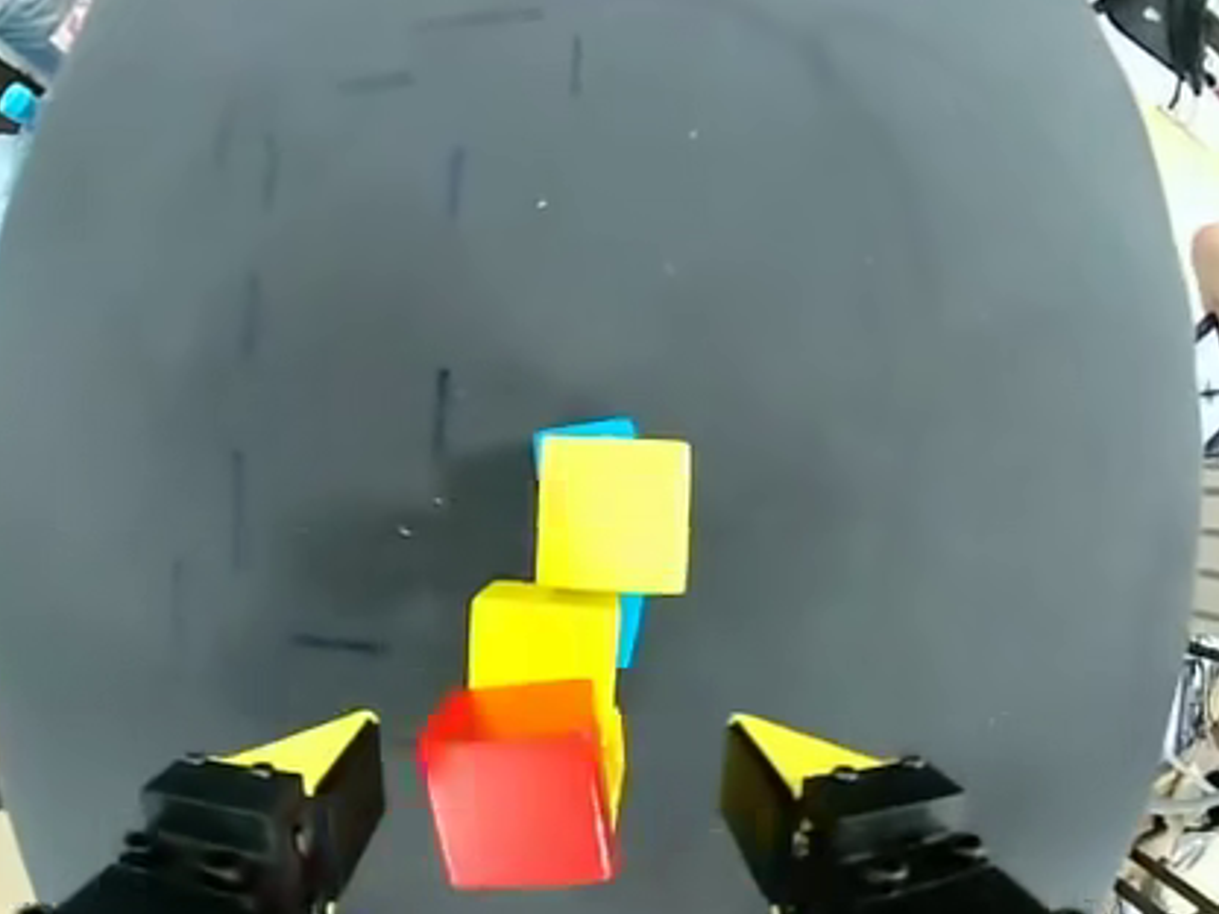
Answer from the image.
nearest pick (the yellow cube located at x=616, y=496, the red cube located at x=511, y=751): red cube
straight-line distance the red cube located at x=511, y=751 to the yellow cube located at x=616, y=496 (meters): 0.05
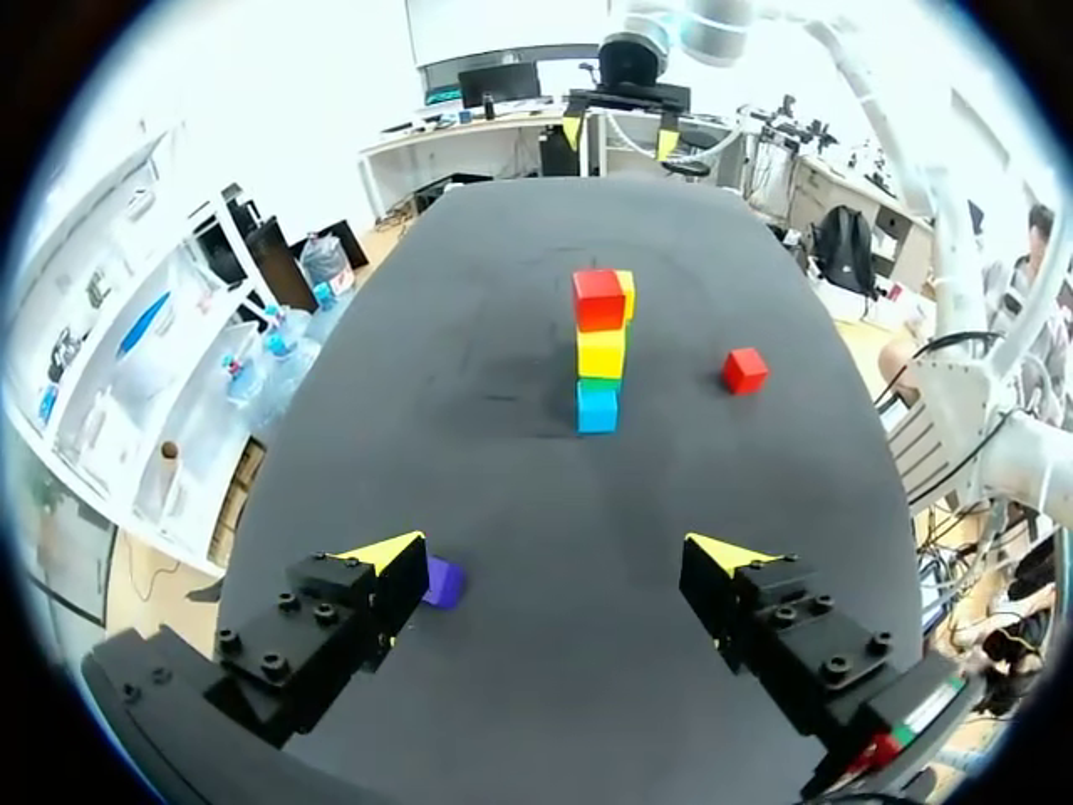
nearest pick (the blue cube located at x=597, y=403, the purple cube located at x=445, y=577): purple cube
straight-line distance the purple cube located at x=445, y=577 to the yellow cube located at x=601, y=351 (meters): 0.18
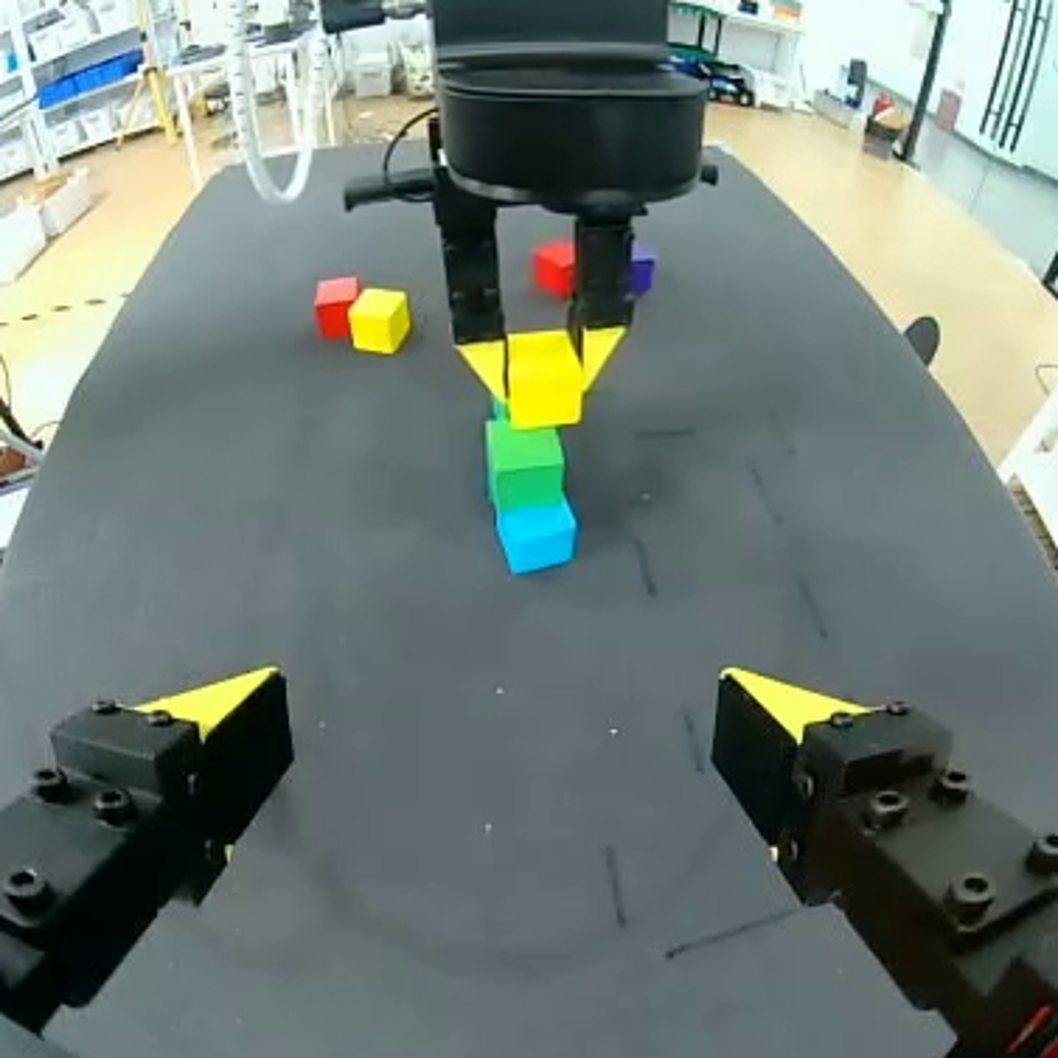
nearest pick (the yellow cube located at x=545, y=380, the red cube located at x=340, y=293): yellow cube
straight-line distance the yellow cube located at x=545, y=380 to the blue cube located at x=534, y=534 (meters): 0.07
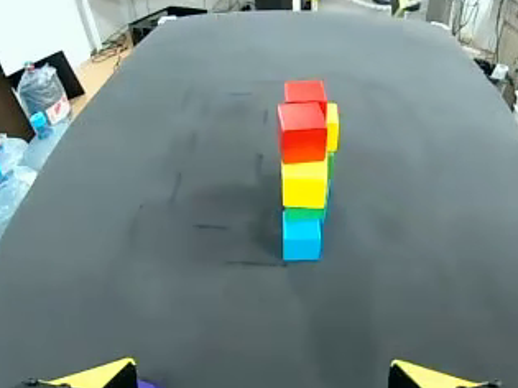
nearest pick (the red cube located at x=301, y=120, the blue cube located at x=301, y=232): red cube
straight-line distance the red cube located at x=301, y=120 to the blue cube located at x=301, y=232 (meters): 0.09
